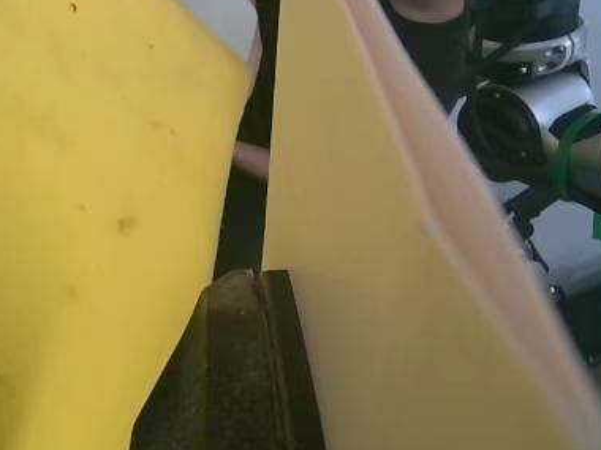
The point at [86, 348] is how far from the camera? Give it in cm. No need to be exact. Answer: About 19 cm.
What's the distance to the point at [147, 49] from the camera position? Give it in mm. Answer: About 335 mm.
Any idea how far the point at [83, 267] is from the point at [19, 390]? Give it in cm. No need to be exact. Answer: About 6 cm.
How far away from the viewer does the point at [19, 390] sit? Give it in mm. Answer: About 166 mm.
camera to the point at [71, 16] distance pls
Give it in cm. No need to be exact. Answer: About 29 cm.
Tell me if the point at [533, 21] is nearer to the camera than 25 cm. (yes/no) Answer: No.
